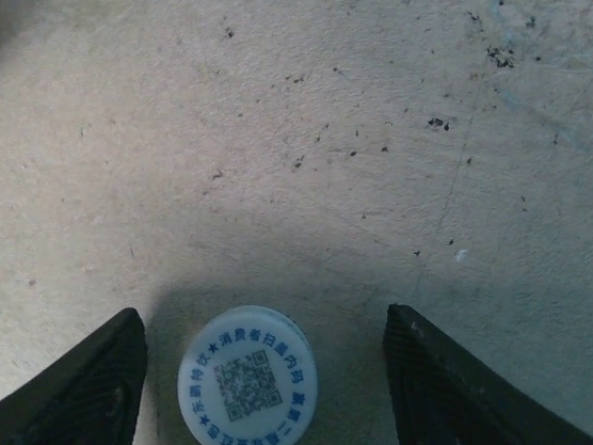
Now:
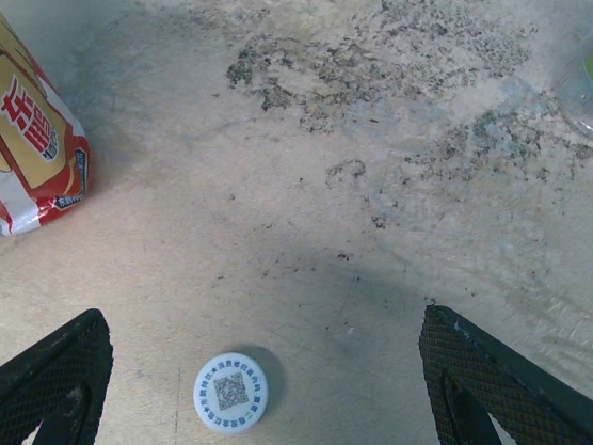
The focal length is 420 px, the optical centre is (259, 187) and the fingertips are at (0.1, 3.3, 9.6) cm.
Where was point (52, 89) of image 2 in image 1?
out of view
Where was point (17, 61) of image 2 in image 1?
out of view
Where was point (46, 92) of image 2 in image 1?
out of view
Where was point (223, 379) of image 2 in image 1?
[231, 364]
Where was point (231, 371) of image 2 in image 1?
[246, 349]
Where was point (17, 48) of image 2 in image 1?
out of view
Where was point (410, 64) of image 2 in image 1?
out of view
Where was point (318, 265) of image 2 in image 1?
[393, 141]
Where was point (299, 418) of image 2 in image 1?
[375, 414]
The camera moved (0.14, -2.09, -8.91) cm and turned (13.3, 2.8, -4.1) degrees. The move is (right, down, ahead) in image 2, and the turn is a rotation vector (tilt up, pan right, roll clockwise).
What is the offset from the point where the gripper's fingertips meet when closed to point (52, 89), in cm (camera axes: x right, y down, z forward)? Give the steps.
In image 1: out of view, so can't triangulate
Depth by eye ≈ 18.4 cm
Right of the camera = (x - centre x) * depth / focal length = (52 - 259) * 18.4 / 420 = -9.1 cm
Down from the camera = (y - centre y) * depth / focal length = (89 - 187) * 18.4 / 420 = -4.3 cm
Offset = (right, down, depth) - fingertips = (-9.1, -4.3, 18.4) - (0.1, 3.3, 9.6) = (-9.2, -7.6, 8.8) cm
Between the fingers? no
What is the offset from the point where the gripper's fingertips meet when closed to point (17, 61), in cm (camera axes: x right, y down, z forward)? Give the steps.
In image 1: out of view, so can't triangulate
Depth by eye ≈ 15.8 cm
Right of the camera = (x - centre x) * depth / focal length = (17 - 259) * 15.8 / 420 = -9.1 cm
Down from the camera = (y - centre y) * depth / focal length = (61 - 187) * 15.8 / 420 = -4.7 cm
Offset = (right, down, depth) - fingertips = (-9.1, -4.7, 15.8) - (0.1, 3.3, 9.6) = (-9.2, -8.0, 6.2) cm
Between the fingers? no
